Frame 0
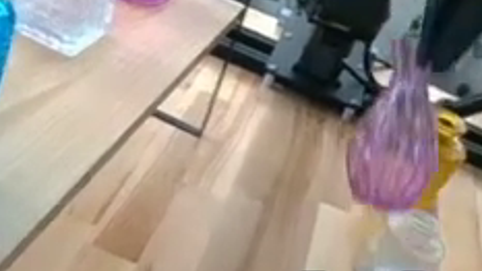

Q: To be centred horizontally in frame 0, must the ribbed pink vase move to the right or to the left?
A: left
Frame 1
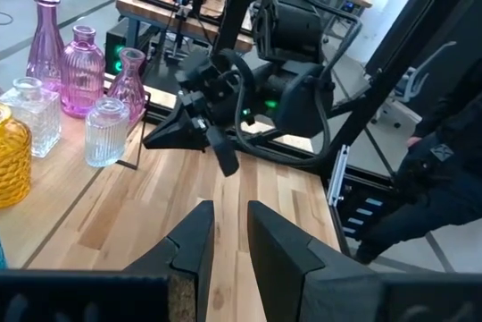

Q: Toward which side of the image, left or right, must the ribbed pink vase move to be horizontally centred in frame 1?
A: right
